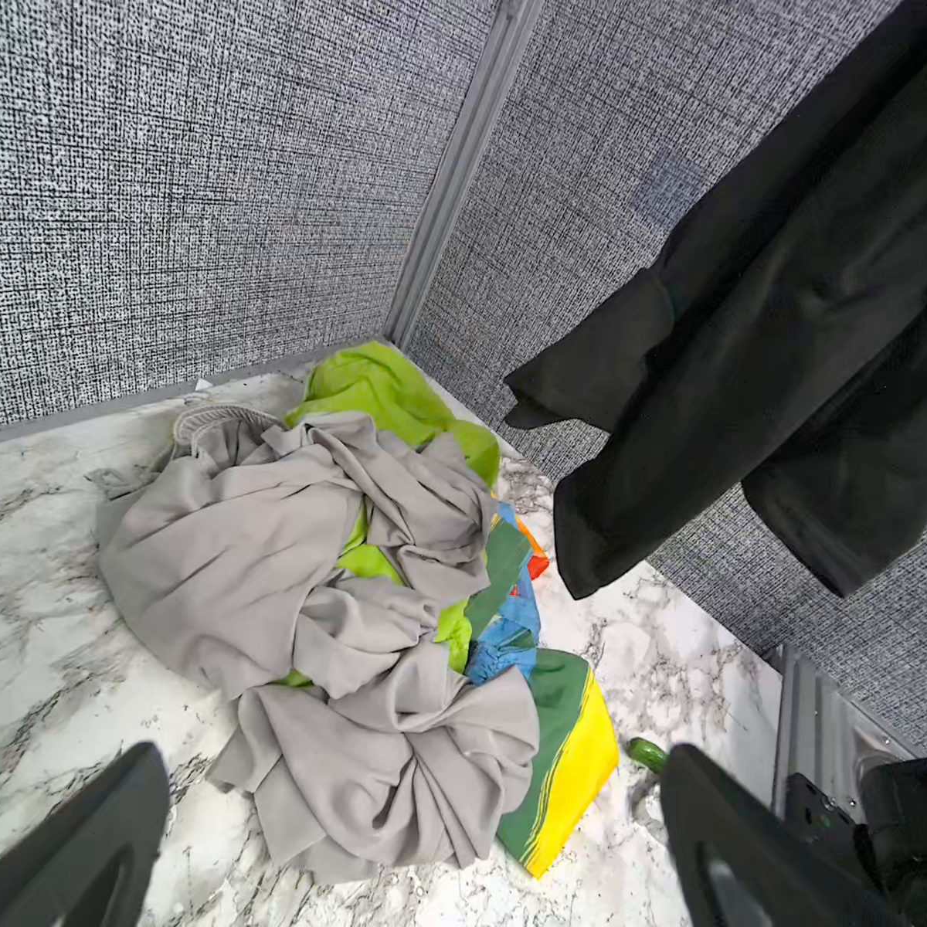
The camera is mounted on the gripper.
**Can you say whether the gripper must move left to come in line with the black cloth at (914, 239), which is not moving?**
no

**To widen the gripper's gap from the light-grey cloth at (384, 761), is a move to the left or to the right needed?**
right

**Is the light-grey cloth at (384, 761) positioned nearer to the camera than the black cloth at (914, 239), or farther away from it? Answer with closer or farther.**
farther

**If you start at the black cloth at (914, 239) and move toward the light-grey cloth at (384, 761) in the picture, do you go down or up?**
down

